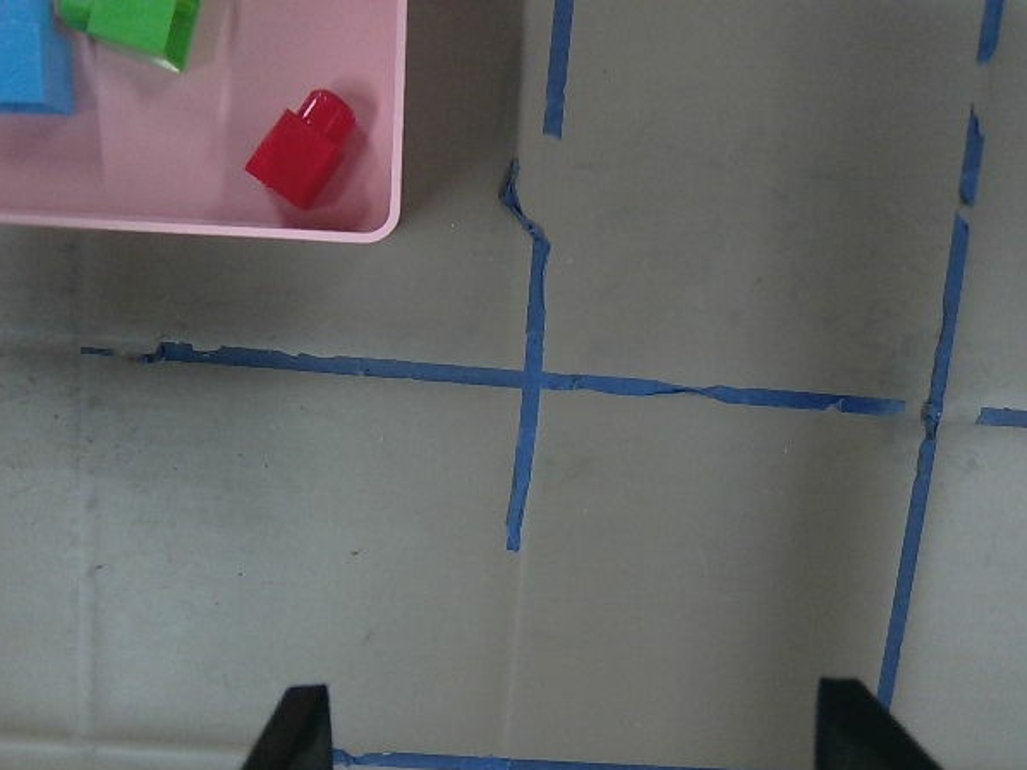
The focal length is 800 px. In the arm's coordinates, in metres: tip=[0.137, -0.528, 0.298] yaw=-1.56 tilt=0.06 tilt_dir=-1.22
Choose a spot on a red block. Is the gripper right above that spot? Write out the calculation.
Red block: pixel (297, 155)
Spot straight below the gripper: (508, 472)
Gap right in the picture ≈ -0.101 m
Gap up in the picture ≈ 0.169 m
Picture right, in the arm's axes = (cos(yaw), sin(yaw)) = (cos(-1.56), sin(-1.56)) = (0.011, -1.000)
Picture up, in the arm's axes = (-sin(yaw), cos(yaw)) = (1.000, 0.011)
Move = gap right · picture right + gap up · picture up = -0.101 · (0.011, -1.000) + 0.169 · (1.000, 0.011) = (0.168, 0.103) m
New position = tip + move = (0.137, -0.528) + (0.168, 0.103) = (0.305, -0.425) m
Length of the move = √(0.168² + 0.103²) = 0.197 m
Lined up (within 0.02 m)? 0.197 ≥ 0.02, so no
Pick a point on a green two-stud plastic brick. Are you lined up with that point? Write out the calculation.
Green two-stud plastic brick: pixel (150, 26)
Spot straight below the gripper: (508, 472)
Gap right in the picture ≈ -0.167 m
Gap up in the picture ≈ 0.229 m
Picture right, in the arm's axes = (cos(yaw), sin(yaw)) = (cos(-1.56), sin(-1.56)) = (0.011, -1.000)
Picture up, in the arm's axes = (-sin(yaw), cos(yaw)) = (1.000, 0.011)
Move = gap right · picture right + gap up · picture up = -0.167 · (0.011, -1.000) + 0.229 · (1.000, 0.011) = (0.227, 0.170) m
New position = tip + move = (0.137, -0.528) + (0.227, 0.170) = (0.364, -0.358) m
Length of the move = √(0.227² + 0.170²) = 0.284 m
Lined up (within 0.02 m)? 0.284 ≥ 0.02, so no
